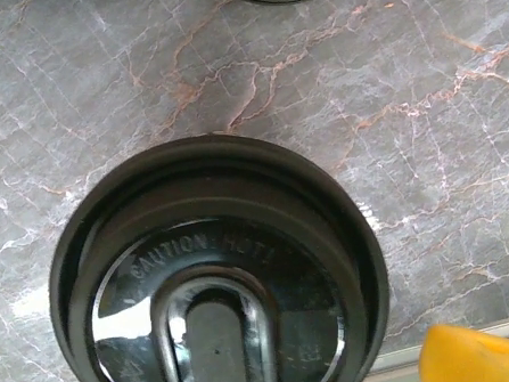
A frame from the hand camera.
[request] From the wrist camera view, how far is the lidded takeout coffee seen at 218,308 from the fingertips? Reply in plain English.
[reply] Distance from the fingertips to the lidded takeout coffee seen at 218,308: 0.008 meters.
